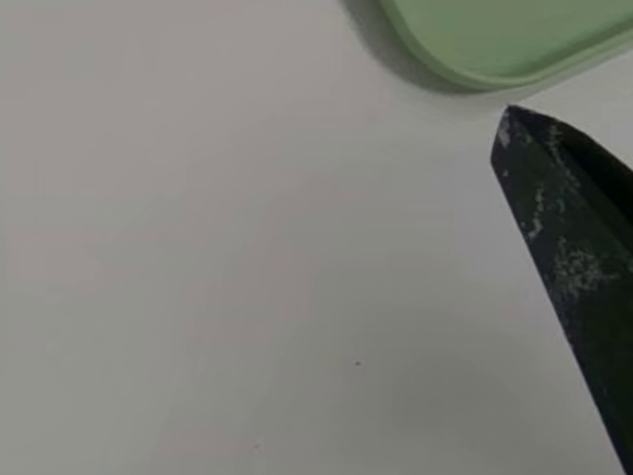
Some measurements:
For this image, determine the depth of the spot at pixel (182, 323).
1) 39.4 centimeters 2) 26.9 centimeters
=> 2) 26.9 centimeters
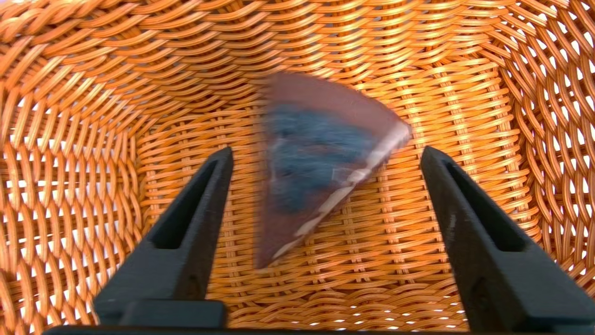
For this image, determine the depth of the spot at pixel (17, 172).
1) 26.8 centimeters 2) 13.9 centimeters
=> 2) 13.9 centimeters
